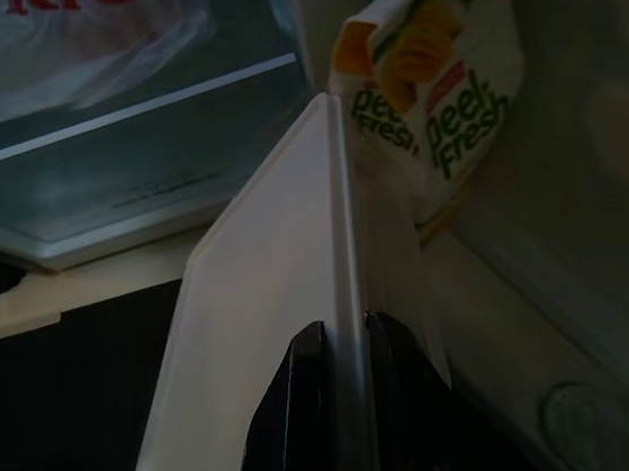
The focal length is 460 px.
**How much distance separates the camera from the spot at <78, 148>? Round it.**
47 centimetres from the camera.

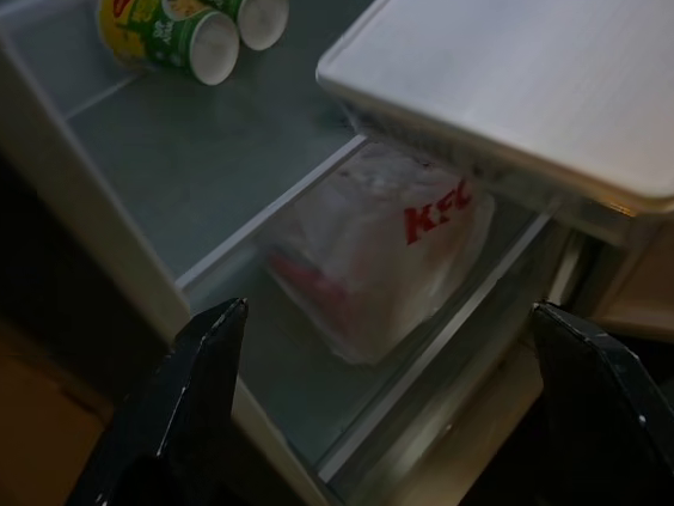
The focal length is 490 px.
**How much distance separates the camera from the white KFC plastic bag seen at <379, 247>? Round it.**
47 centimetres from the camera.

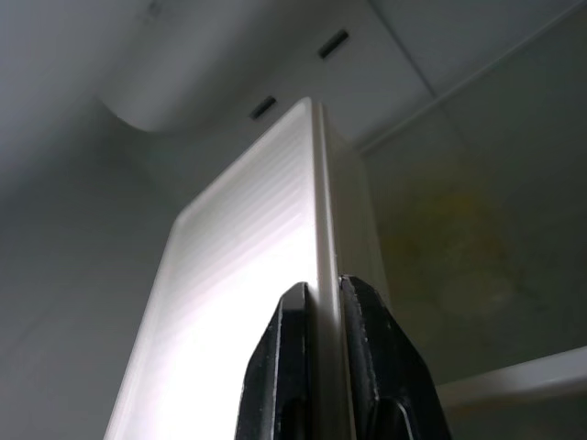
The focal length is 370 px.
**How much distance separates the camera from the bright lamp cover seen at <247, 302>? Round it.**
15 centimetres from the camera.

